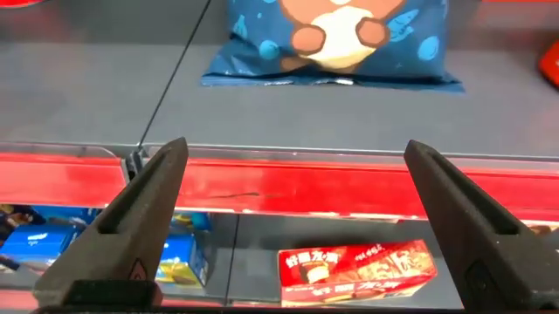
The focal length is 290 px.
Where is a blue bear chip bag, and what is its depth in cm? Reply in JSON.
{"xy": [369, 43], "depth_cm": 20.2}
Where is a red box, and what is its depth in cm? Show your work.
Location: (342, 274)
Endpoints: (280, 279), (435, 267)
Size in pixels = sqrt((435 - 280)^2 + (279 - 267)^2) = 155 px
True size ≈ 24.8 cm
Distance from the camera = focal length * true size / size in pixels = 290 * 24.8 / 155 = 46.4 cm
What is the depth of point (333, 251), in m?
0.464
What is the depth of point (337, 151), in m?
0.196
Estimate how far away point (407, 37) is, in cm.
19.8
